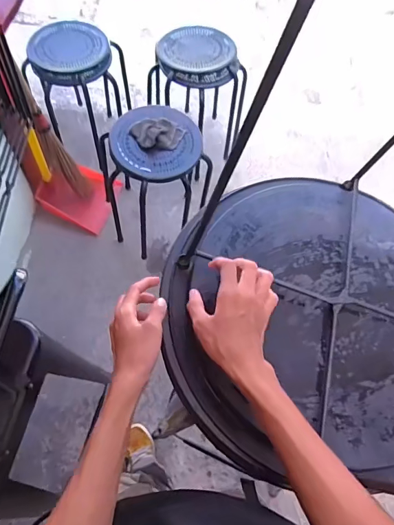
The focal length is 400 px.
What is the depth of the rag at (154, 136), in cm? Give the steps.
Edges: (129, 130), (185, 132)
Actual size: about 17.1 cm
Apparent size = sqrt((185 - 129)^2 + (132 - 130)^2) = 56 px
Depth = focal length * actual size / apparent size = 400 * 17.1 / 56 = 122.1 cm
